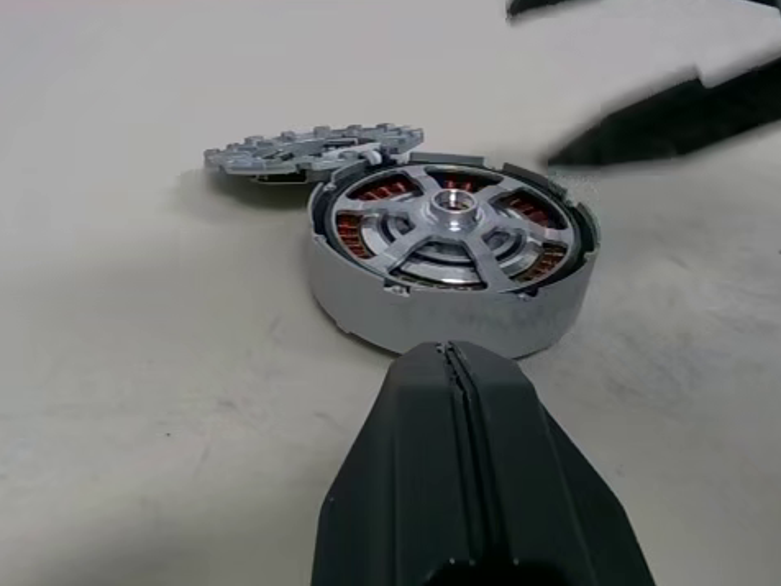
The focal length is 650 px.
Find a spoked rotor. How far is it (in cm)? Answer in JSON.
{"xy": [450, 225], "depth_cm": 20.3}
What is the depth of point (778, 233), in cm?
26.2
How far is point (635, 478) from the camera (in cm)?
16.1
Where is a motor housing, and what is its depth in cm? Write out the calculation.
Location: (443, 307)
Opposite edges: (309, 246), (595, 261)
Size in the image = √((595 - 309)² + (261 - 246)²) = 286 px
True size ≈ 8.5 cm
Distance from the camera = focal length × true size / size in the image = 650 × 8.5 / 286 = 19.3 cm
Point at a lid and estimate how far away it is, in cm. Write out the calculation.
Location: (309, 153)
Opposite edges: (211, 170), (422, 139)
Size in the image = √((422 - 211)² + (170 - 139)²) = 213 px
True size ≈ 8.7 cm
Distance from the camera = focal length × true size / size in the image = 650 × 8.7 / 213 = 26.5 cm
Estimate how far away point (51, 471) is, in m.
0.150
